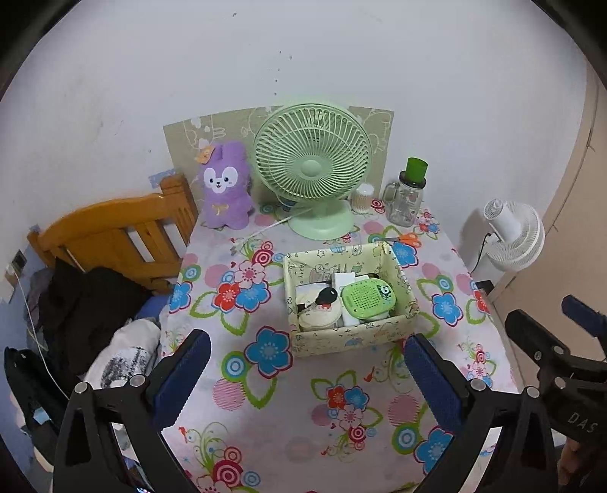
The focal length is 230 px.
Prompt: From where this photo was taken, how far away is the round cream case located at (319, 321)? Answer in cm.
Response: 36.3

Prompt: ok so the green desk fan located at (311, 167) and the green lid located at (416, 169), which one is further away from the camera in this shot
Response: green lid

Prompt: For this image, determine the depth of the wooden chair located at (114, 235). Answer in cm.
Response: 61.5

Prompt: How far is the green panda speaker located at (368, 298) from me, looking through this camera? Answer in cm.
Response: 38.0

